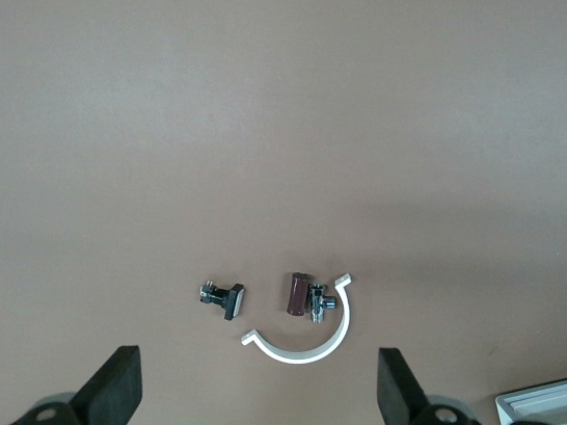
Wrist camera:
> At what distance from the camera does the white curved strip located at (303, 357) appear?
642 millimeters
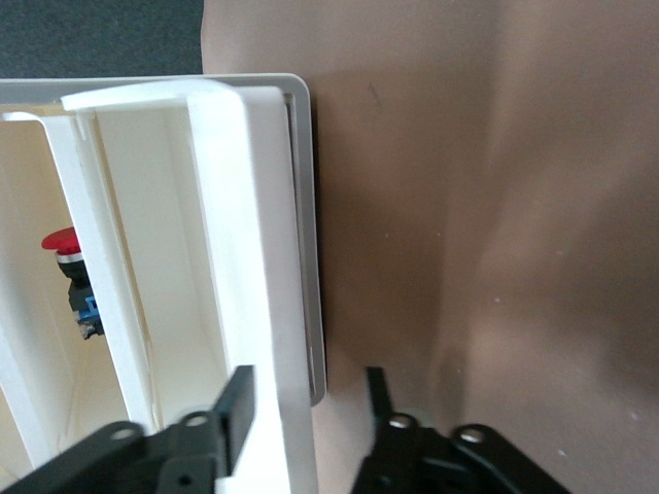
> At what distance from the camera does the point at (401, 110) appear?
198 millimeters
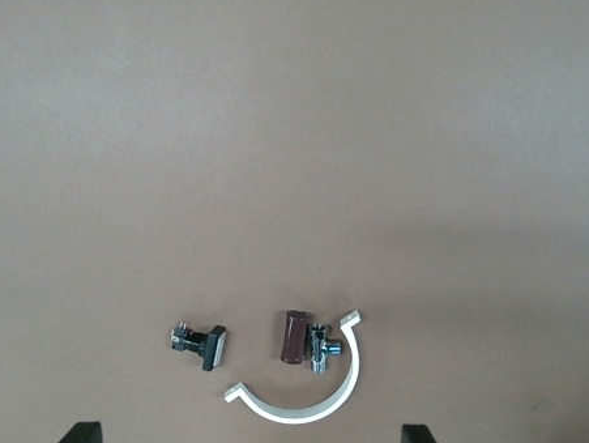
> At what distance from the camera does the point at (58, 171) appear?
603 millimeters
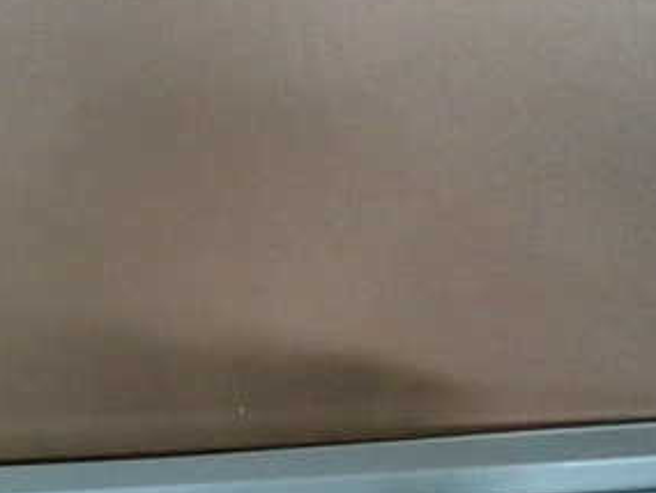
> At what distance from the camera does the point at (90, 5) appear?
150 millimeters
